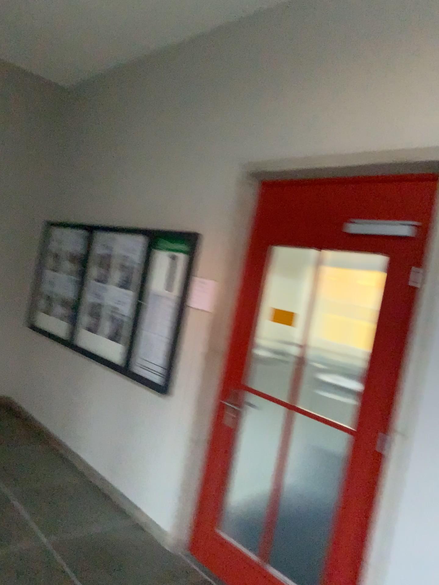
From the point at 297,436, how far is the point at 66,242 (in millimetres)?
3184

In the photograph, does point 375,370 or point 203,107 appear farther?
point 203,107

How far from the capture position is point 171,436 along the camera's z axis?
3.23 meters

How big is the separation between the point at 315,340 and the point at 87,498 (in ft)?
6.90

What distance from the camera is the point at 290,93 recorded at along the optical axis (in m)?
2.88

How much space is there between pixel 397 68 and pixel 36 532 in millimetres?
3261

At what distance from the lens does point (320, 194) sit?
2.71m

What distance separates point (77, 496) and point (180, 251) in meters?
1.90

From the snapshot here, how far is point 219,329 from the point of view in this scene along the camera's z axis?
3.03 metres

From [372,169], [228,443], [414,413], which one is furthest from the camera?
[228,443]

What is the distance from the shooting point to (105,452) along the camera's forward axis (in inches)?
149

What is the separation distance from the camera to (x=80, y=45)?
13.4 ft

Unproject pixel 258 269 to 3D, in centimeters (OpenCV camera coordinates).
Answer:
(24, -10, 296)

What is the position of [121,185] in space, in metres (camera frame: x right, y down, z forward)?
(-0.85, -0.88, 4.21)

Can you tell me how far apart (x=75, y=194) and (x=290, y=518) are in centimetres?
365

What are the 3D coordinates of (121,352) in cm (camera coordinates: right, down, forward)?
(-77, 52, 380)

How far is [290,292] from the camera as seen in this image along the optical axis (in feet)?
10.3

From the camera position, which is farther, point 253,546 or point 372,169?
point 253,546

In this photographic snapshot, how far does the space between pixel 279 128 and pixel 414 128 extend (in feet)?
2.89

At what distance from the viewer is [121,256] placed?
402 cm

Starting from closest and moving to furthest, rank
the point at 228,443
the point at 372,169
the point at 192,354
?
the point at 372,169
the point at 228,443
the point at 192,354

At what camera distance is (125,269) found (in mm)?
3941
